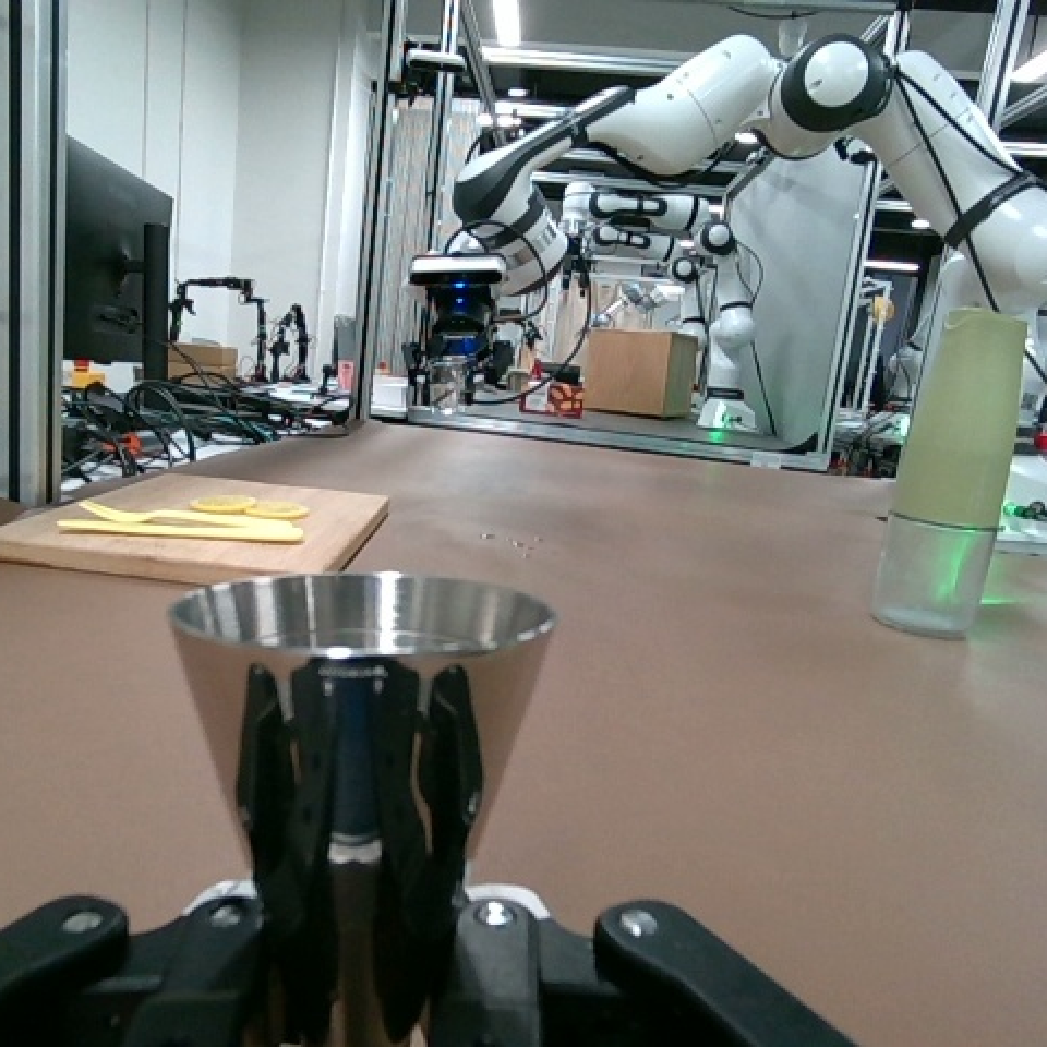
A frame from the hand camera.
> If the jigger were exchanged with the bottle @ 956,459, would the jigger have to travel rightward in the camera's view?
Yes
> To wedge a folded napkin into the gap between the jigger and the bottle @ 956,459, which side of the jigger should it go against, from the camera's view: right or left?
Right
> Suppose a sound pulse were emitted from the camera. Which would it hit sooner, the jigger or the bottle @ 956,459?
The jigger
